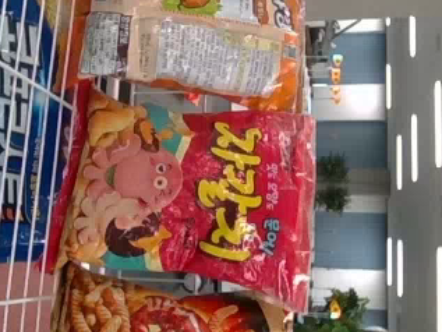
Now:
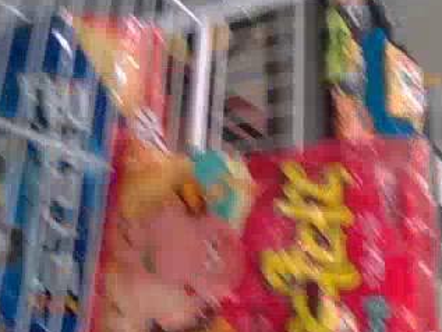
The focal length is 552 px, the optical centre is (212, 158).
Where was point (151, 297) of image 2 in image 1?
[112, 207]
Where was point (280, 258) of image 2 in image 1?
[211, 186]
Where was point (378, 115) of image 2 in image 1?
hidden
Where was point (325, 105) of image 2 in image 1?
hidden
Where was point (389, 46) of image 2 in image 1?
out of view
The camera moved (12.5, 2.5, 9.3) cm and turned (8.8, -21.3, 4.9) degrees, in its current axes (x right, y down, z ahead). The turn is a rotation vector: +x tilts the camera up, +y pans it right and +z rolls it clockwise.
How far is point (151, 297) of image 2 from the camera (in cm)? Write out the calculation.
Same point in image 1: (112, 207)
Lens distortion: small
With the camera's turn undone = (112, 207) rotated by (-8.8, 21.3, -4.9) degrees = (328, 295)
Disparity in x = 328 − 151 = 177 px
Pixels from centre = 328 − 212 = 116 px
Depth = (focal length × move right − pixels from centre × move ahead) ÷ disparity = (552 × 12.5 − 116 × 9.3) ÷ 177 = (6900 − 1078.8) ÷ 177 = 5821.2 ÷ 177 = 32.9 cm
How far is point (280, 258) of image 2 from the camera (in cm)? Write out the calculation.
Same point in image 1: (211, 186)
Lens distortion: small
With the camera's turn undone = (211, 186) rotated by (-8.8, 21.3, -4.9) degrees = (435, 269)
Disparity in x = 435 − 280 = 155 px
Pixels from centre = 435 − 212 = 223 px
Depth = (focal length × move right − pixels from centre × move ahead) ÷ disparity = (552 × 12.5 − 223 × 9.3) ÷ 155 = (6900 − 2073.9) ÷ 155 = 4826.1 ÷ 155 = 31.1 cm
